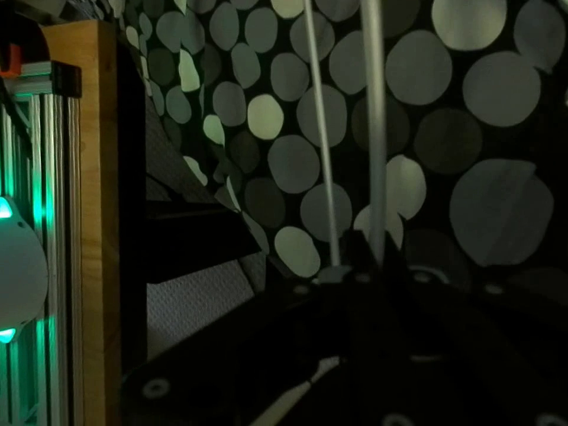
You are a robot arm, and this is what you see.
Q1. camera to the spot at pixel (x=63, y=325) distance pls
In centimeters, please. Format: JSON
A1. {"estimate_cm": 55.1}

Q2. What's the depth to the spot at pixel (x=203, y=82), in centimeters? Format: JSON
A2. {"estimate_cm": 47.2}

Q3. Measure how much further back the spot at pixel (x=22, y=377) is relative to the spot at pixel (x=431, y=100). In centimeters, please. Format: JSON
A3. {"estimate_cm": 23.7}

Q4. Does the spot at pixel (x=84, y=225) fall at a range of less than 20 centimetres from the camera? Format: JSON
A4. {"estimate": false}

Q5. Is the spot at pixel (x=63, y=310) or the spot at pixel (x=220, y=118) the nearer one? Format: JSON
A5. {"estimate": "spot at pixel (x=220, y=118)"}

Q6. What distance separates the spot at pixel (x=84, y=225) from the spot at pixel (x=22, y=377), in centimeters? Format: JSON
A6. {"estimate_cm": 22.5}

